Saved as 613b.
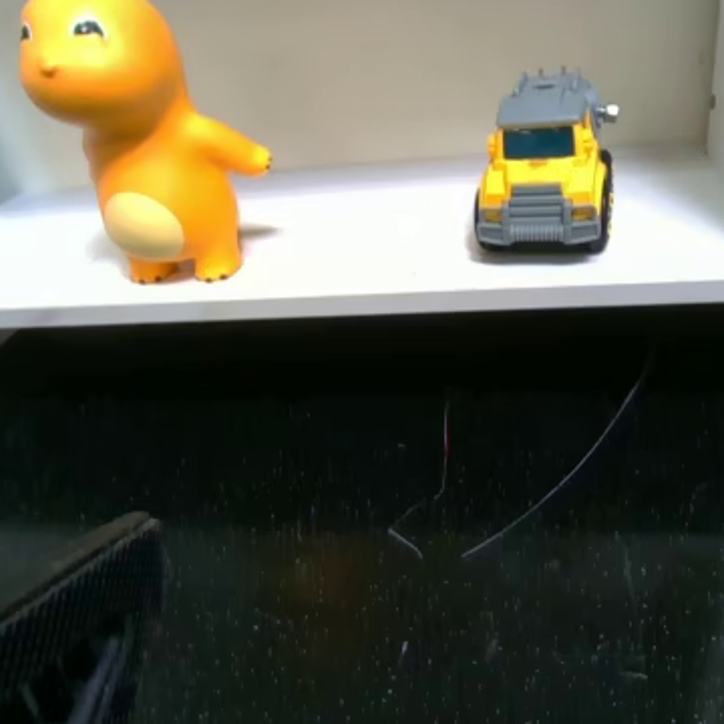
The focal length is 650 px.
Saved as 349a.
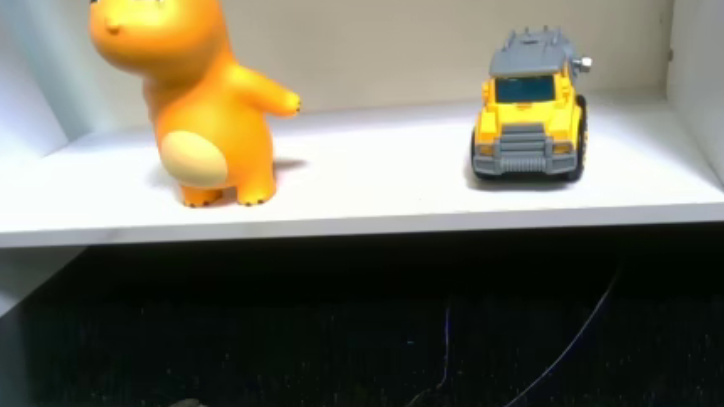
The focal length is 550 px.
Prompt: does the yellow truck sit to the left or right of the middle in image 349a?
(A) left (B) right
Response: (B)

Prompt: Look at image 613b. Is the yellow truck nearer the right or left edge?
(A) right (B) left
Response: (A)

